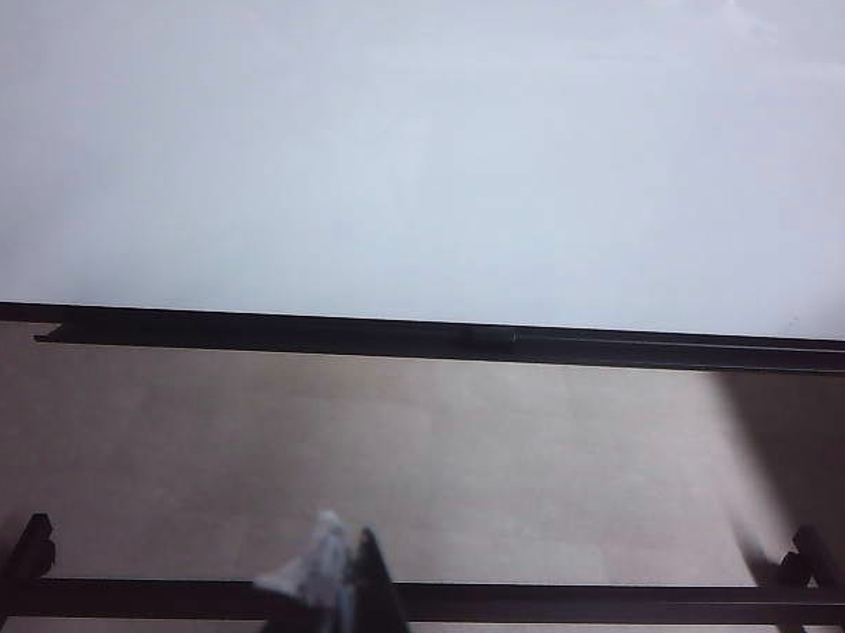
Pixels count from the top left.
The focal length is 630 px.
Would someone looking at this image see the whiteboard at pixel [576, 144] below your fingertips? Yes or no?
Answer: No.
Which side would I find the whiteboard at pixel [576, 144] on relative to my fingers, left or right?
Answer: For the whiteboard, it's right.
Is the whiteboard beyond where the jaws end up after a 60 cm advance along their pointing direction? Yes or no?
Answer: No.
